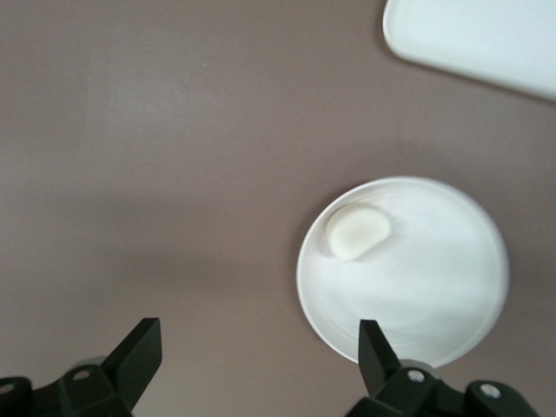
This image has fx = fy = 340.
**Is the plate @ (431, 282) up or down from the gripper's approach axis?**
down

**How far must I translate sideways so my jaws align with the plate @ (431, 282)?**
right: 16.9 cm

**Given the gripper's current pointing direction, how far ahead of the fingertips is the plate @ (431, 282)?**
18.9 cm

